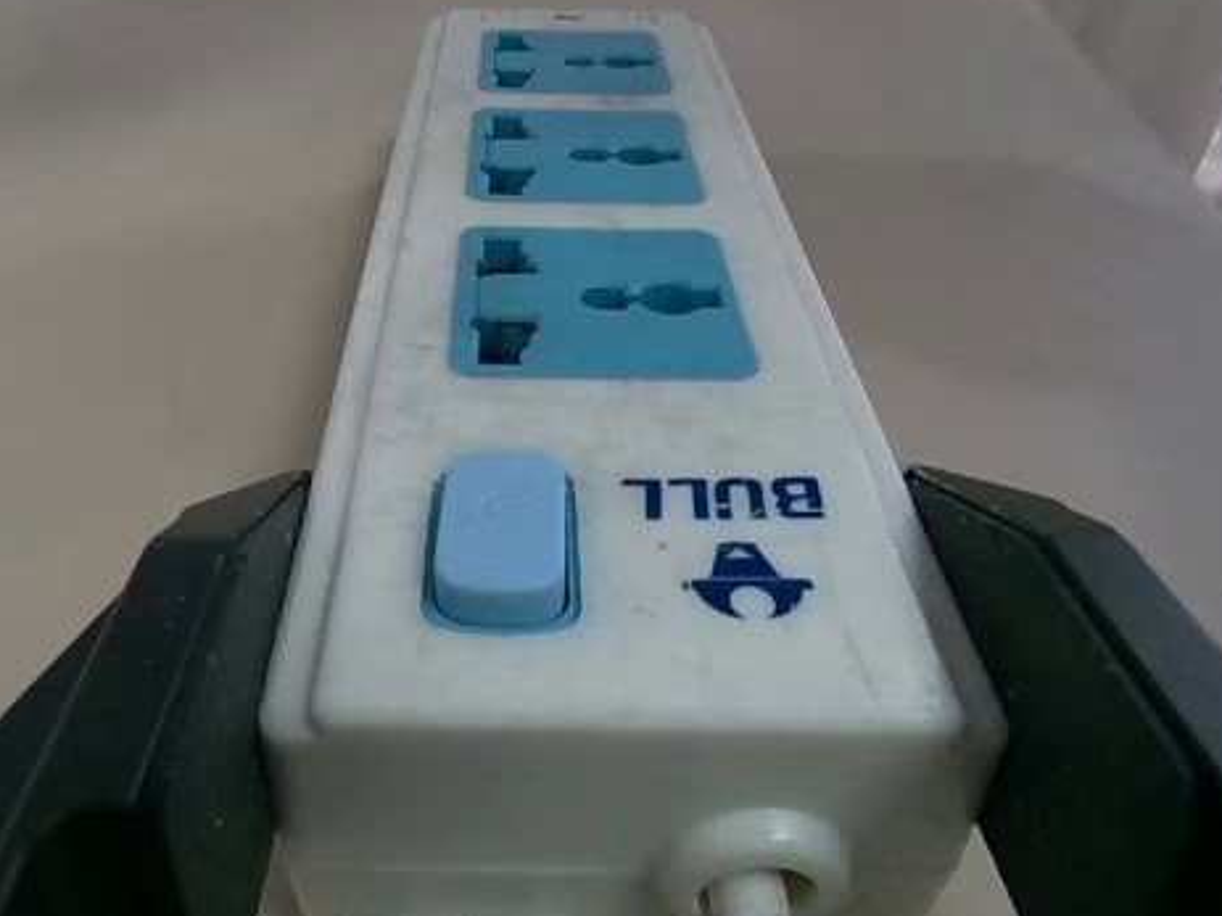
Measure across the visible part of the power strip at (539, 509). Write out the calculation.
True size ≈ 6.0 cm
Edges: (293, 577), (876, 418)
Size in pixels = √((876 - 293)² + (577 - 418)²) = 604 px
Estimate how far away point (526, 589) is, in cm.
8.2
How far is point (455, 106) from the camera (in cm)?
17.5
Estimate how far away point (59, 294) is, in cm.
17.8
